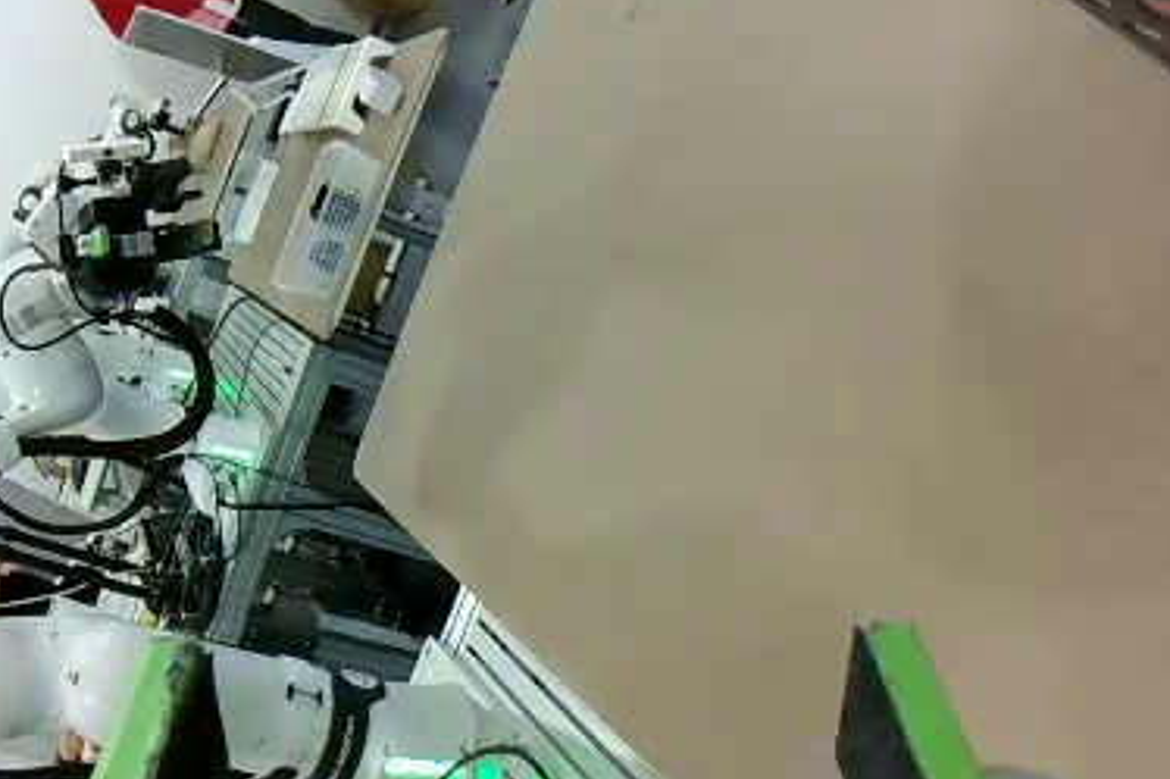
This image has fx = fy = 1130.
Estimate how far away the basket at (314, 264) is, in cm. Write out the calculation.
True span ≈ 28.9 cm
Edge pixels: (304, 292), (359, 152)
Apparent span = √((359 − 304)² + (292 − 152)²) = 150 px
Depth = focal length × true span / apparent span = 1130 × 28.9 / 150 = 217.7 cm
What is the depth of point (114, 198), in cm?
102.0
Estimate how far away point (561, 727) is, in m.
0.935
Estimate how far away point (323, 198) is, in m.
2.170
